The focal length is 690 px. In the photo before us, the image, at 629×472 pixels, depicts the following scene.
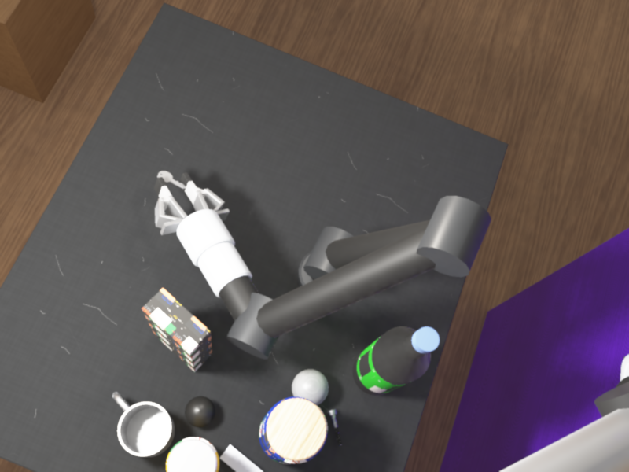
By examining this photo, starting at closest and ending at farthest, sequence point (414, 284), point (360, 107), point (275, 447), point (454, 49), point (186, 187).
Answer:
point (275, 447), point (186, 187), point (414, 284), point (360, 107), point (454, 49)

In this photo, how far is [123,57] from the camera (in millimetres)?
2298

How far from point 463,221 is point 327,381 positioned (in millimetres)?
416

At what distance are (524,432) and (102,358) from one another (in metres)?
0.941

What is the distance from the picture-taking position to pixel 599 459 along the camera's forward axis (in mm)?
604

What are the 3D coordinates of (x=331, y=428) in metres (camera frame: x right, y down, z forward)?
(0.027, 0.302, 1.090)

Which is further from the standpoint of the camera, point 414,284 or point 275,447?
point 414,284

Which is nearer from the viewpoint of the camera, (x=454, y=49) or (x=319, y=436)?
(x=319, y=436)

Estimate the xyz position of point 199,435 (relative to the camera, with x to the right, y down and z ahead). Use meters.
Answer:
(-0.176, 0.305, 1.062)

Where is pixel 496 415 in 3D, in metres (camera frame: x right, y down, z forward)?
(0.455, 0.449, 1.734)

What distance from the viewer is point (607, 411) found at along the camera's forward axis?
0.706 meters

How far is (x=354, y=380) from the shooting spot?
1.119 meters

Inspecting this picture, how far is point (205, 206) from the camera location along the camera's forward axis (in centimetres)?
106.1

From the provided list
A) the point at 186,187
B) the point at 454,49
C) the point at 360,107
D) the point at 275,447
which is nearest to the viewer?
the point at 275,447

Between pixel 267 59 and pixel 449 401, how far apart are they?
48.77 inches

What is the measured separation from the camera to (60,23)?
2.102m

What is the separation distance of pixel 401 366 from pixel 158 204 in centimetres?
42.7

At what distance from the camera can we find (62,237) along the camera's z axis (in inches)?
44.57

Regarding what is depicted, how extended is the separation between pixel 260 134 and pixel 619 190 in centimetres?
161.5

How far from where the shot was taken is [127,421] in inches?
40.67

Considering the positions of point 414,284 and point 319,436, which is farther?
point 414,284

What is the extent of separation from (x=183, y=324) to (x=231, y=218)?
11.80 inches

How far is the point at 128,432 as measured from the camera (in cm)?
104.6
